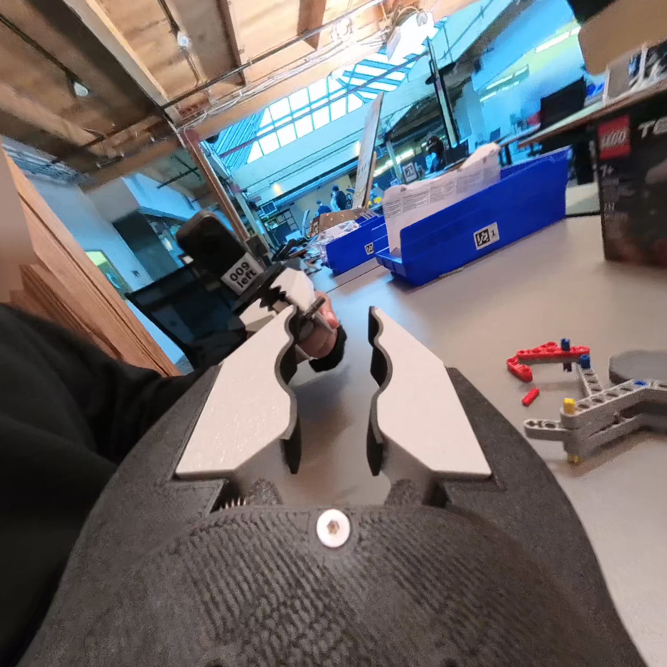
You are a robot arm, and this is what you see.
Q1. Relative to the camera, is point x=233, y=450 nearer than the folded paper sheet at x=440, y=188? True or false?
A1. True

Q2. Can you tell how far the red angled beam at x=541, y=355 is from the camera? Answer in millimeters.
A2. ~190 millimeters

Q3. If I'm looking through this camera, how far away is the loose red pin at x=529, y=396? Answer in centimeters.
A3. ~19.1 centimeters

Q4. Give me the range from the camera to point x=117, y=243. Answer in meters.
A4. ~4.583 meters

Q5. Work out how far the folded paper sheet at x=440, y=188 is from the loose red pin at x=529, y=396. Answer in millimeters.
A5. ~487 millimeters

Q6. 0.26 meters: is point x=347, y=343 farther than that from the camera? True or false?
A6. True

